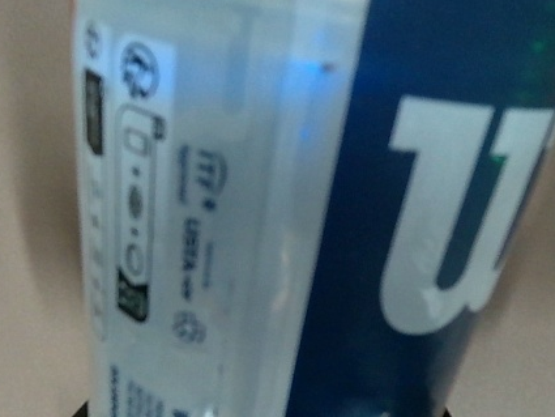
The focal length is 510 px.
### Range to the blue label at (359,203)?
7.2 centimeters

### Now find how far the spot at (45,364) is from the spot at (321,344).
12.5 centimeters

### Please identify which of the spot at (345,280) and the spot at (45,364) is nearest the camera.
the spot at (345,280)

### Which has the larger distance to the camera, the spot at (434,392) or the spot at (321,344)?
the spot at (434,392)

